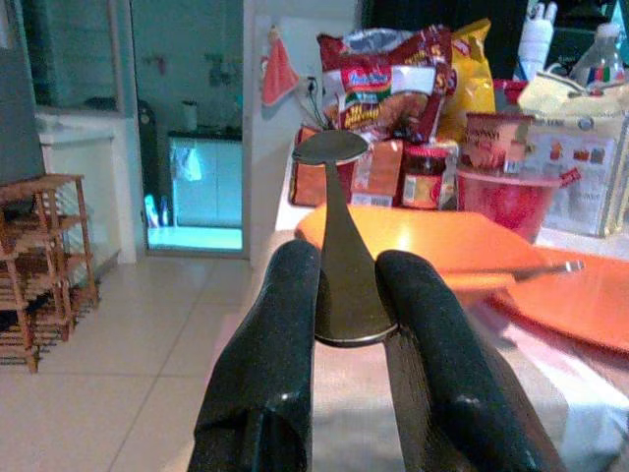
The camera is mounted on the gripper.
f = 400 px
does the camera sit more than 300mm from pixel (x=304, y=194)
Yep

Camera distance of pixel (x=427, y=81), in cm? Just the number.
55.1

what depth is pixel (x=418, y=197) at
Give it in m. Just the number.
0.561

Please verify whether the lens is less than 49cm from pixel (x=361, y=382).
Yep

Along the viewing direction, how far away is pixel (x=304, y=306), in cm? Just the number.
7.3

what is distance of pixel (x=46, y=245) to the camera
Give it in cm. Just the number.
128.5

